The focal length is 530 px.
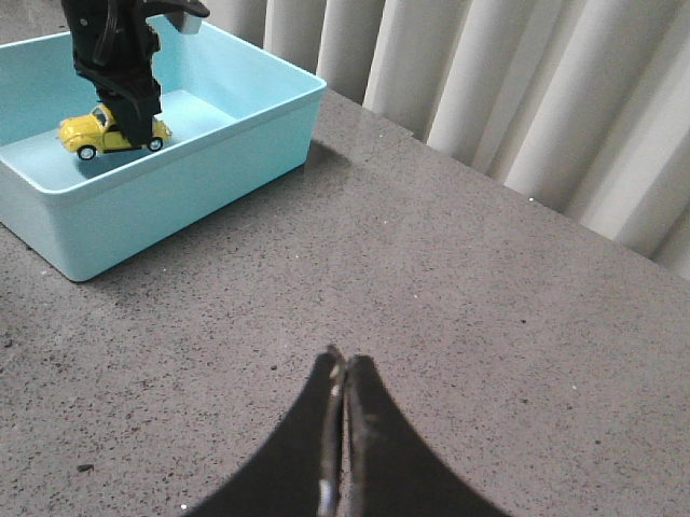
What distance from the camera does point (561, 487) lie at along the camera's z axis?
376 mm

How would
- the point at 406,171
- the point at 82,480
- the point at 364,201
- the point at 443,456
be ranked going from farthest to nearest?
the point at 406,171 > the point at 364,201 > the point at 443,456 > the point at 82,480

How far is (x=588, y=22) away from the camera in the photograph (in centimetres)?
55.2

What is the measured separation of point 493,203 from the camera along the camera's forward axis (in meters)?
0.638

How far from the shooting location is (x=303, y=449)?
7.5 cm

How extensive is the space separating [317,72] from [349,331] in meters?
0.491

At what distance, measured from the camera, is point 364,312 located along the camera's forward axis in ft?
1.536

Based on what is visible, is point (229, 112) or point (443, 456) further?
point (229, 112)

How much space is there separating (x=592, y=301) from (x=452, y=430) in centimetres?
23.2

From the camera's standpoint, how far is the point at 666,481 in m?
0.392

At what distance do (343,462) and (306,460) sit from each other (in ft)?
0.070

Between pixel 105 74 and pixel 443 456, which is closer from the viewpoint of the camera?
pixel 443 456

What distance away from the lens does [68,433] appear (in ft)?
1.128

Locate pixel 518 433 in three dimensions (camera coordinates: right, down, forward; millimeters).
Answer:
(128, 141, 403)

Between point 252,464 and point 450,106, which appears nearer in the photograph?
point 252,464

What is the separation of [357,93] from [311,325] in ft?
1.521

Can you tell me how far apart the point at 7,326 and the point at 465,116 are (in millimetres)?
545

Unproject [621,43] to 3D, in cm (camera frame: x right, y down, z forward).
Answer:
(28.3, -21.2, 55.4)

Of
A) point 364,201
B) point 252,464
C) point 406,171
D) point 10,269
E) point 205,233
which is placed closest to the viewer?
point 252,464

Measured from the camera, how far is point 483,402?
0.418 m

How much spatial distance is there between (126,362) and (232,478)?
14.10 inches

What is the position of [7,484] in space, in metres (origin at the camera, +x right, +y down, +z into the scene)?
(-0.203, 0.141, 0.314)

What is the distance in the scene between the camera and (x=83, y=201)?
0.384m
